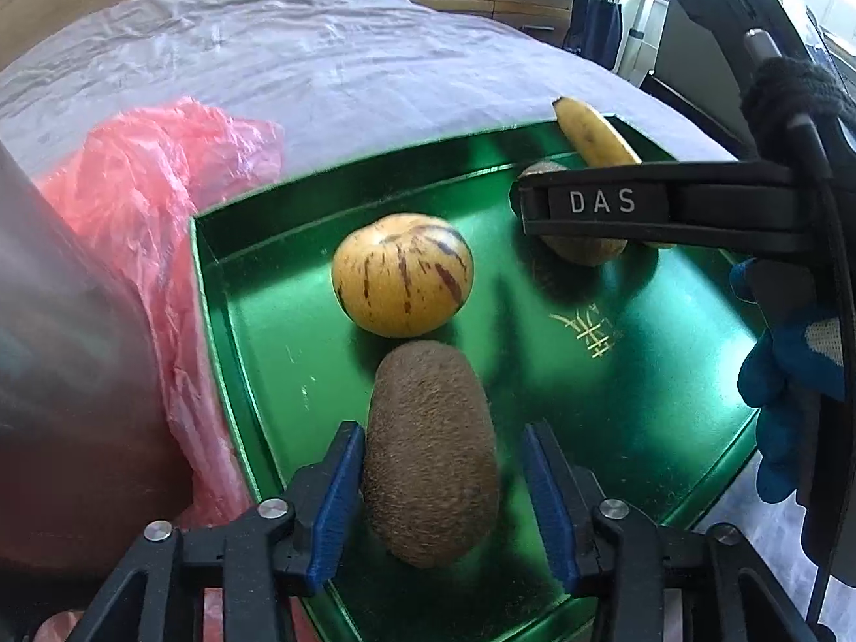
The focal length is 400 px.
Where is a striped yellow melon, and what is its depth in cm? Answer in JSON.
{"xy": [403, 273], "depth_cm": 13.3}
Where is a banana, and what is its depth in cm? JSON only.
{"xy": [593, 138], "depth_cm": 21.1}
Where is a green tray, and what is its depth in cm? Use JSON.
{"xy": [229, 307], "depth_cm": 16.8}
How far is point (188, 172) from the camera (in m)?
0.176
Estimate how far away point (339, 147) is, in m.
0.231
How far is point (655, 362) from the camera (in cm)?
16.6
